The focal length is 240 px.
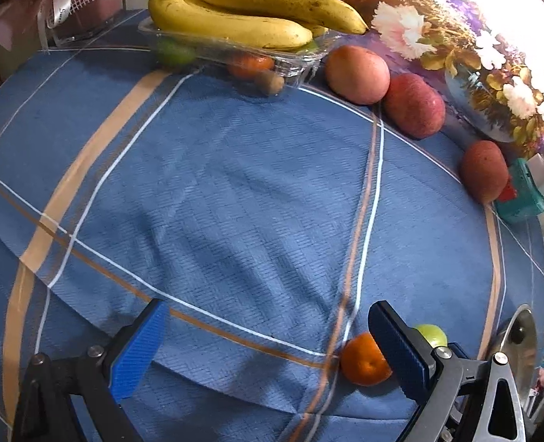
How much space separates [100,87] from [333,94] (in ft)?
0.819

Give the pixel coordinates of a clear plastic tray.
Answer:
(224, 48)

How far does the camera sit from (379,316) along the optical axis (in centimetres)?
9.7

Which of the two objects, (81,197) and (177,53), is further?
(177,53)

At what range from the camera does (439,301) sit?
0.535 ft

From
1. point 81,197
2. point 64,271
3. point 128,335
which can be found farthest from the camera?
point 81,197

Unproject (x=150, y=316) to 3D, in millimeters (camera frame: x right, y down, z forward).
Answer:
(-53, 41, 88)

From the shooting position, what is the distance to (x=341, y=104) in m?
0.219

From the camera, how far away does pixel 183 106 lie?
17.9cm

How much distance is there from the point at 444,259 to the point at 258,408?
199mm

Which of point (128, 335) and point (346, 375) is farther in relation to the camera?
point (346, 375)

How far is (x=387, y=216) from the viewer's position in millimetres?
180

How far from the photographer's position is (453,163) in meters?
0.242

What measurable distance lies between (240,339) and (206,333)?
0.021 meters

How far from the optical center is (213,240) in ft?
0.474

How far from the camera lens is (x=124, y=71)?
18.6 centimetres

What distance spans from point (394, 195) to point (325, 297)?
0.111 m

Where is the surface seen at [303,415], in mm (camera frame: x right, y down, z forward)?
(21, 122, 113)
